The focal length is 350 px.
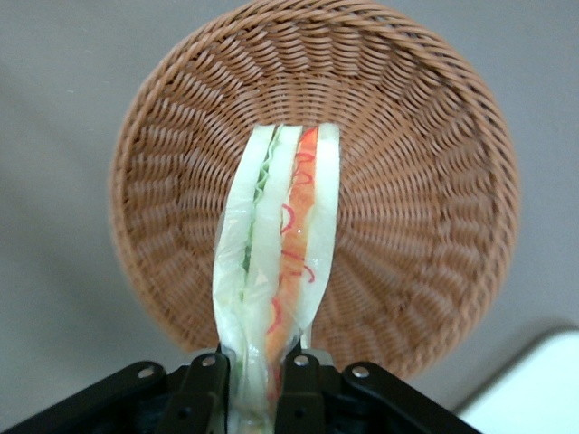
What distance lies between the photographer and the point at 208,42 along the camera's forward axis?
0.757 feet

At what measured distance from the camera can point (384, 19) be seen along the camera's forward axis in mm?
220

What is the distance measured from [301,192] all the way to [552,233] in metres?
0.255

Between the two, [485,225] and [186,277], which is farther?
[186,277]

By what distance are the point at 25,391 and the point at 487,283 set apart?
46.2 cm

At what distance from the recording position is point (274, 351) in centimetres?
12.3

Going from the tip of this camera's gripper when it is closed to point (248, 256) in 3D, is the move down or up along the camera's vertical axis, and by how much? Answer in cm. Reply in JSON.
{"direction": "up", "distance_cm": 3.9}

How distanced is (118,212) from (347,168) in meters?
0.180

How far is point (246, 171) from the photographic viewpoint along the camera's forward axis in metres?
0.156

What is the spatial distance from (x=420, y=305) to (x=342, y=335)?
70 millimetres

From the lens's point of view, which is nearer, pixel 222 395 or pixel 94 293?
pixel 222 395

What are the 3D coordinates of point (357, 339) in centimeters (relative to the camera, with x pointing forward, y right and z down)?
(29.5, 5.5, 9.9)

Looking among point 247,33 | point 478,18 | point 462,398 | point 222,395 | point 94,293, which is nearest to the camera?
point 222,395

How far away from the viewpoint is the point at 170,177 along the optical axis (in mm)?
292

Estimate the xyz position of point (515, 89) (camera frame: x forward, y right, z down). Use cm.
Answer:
(26.9, 17.2, -10.3)

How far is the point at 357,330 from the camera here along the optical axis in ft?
0.984

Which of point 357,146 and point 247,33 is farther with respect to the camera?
point 357,146

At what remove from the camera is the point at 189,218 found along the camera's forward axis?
306 mm

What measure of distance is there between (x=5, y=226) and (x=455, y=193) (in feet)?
1.345

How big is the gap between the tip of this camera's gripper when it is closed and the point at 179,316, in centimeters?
15.0

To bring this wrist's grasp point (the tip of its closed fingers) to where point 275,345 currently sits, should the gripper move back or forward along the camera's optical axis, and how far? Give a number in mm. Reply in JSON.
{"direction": "back", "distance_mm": 40}

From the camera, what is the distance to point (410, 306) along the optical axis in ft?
0.936

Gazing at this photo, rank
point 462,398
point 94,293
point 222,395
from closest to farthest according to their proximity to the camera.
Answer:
1. point 222,395
2. point 462,398
3. point 94,293

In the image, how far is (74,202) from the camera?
1.073 ft

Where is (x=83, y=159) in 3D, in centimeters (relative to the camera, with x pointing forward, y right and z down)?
(31.8, -19.0, -5.7)

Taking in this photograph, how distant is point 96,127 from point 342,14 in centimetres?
23.0

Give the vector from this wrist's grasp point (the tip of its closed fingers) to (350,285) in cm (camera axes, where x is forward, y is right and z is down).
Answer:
(13.3, 6.2, 0.1)
